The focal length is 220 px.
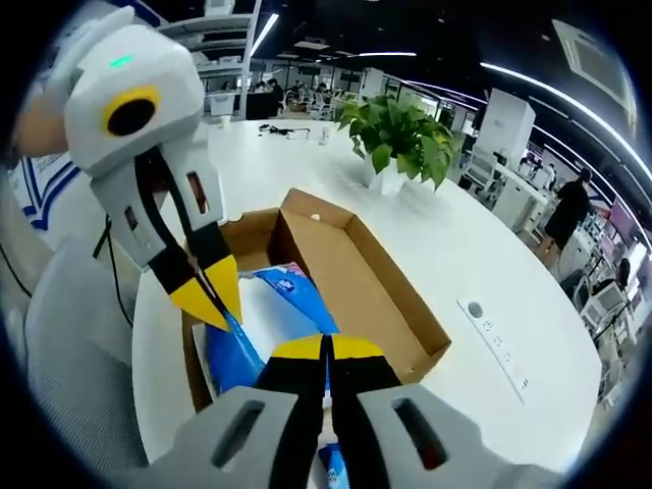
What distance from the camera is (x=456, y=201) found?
28.96 inches

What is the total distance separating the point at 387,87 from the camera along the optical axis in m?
5.08

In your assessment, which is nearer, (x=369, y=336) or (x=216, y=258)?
(x=216, y=258)

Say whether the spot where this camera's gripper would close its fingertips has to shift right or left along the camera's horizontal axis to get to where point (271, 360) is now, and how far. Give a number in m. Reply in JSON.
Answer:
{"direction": "left", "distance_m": 0.035}

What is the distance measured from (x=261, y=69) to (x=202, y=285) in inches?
277.34

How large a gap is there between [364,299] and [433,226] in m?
0.38

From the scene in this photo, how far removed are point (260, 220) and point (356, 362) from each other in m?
0.29

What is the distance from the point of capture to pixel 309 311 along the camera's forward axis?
15.0cm

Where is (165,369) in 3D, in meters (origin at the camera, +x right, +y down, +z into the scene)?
(-0.216, 0.172, 0.186)

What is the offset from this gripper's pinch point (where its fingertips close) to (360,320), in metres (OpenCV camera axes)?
(0.028, 0.039, 0.111)

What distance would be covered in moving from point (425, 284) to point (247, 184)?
1.704 ft

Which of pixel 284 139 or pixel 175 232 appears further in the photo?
pixel 284 139

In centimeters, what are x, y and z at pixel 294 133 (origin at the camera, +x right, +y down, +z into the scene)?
(-17.4, -58.5, 106.3)

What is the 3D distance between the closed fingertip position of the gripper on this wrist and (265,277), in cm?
7.6

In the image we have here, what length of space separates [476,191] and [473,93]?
11.442 ft

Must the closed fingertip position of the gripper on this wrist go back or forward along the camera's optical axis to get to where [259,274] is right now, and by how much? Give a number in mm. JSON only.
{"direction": "forward", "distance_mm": 40}

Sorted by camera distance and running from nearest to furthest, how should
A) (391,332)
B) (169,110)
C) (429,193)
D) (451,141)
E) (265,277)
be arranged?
(169,110), (265,277), (391,332), (451,141), (429,193)

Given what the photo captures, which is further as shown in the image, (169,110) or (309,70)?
(309,70)

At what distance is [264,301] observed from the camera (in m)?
0.15

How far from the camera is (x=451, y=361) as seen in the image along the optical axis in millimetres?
259

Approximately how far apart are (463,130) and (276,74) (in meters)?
5.49

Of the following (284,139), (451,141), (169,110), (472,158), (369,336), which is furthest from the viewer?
(472,158)

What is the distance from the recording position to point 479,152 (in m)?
2.36

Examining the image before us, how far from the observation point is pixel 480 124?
3688mm

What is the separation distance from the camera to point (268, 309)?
0.480 feet

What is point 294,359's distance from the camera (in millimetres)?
80

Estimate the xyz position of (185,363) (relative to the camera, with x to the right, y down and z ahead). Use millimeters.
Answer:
(-130, 113, 142)
